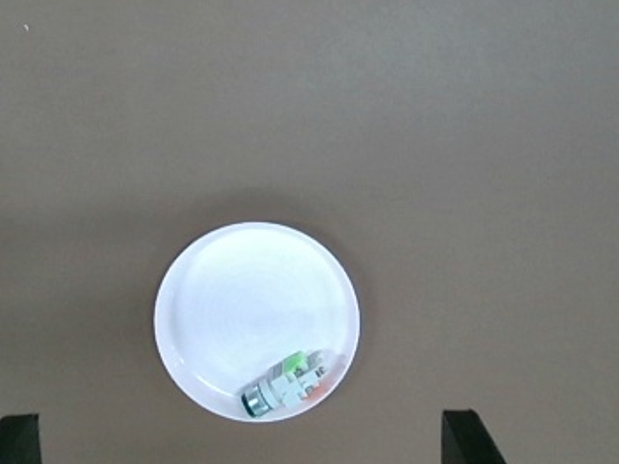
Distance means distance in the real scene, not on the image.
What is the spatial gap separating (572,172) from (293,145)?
0.828 feet

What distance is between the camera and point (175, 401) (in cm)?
65.0

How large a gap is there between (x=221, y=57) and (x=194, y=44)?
2.6 centimetres

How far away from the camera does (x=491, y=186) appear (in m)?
0.621

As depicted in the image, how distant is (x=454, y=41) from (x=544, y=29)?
80mm

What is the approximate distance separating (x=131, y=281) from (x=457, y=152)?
1.050 feet

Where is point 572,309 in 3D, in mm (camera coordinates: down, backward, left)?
(70, -641, -241)

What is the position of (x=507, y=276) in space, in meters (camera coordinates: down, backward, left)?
(0.039, -0.635, -0.180)

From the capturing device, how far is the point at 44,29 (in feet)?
1.937

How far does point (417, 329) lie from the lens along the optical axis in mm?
642

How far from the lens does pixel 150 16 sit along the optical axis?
590mm

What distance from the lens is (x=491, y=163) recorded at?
24.32 inches

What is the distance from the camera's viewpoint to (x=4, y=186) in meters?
0.614

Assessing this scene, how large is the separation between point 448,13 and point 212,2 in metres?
0.210

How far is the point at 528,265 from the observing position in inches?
24.96

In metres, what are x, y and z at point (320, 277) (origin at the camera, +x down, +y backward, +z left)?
(0.041, -0.629, -0.009)

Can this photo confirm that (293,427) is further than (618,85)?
Yes

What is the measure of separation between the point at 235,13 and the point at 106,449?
42.4cm

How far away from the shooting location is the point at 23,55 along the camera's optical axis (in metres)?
0.594

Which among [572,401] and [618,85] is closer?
[618,85]
